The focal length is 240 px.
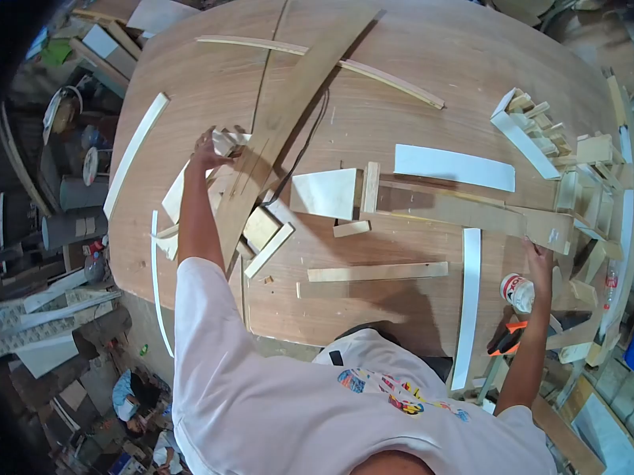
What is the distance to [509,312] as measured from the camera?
20.86 inches

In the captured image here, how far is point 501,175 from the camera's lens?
49.4 centimetres

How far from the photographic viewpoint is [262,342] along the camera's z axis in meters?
1.638

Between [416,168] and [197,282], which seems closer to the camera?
[197,282]

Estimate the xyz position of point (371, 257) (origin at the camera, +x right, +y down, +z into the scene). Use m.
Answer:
(0.135, 0.049, 0.595)

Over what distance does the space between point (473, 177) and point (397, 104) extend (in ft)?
0.895

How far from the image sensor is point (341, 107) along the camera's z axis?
1.845 feet

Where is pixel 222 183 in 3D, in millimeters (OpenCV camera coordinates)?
(-270, -151, 640)

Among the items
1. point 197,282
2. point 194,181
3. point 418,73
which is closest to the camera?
point 197,282

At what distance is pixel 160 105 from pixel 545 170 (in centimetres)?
126.4

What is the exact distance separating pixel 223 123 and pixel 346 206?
0.510 m

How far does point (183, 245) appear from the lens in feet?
1.083

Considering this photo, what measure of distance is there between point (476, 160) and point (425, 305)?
40.8 cm

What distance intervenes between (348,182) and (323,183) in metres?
0.079

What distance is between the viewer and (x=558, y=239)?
279 millimetres

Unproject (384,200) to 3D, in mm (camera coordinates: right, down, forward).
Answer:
(134, -75, 470)

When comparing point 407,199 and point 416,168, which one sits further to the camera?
point 416,168

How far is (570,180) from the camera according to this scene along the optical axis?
1.281 ft

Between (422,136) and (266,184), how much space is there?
41.6 centimetres

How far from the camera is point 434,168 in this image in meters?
0.534

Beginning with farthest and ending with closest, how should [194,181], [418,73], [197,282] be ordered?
[418,73] > [194,181] > [197,282]

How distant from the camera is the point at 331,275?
0.616 meters

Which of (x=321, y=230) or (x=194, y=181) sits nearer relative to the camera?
(x=194, y=181)
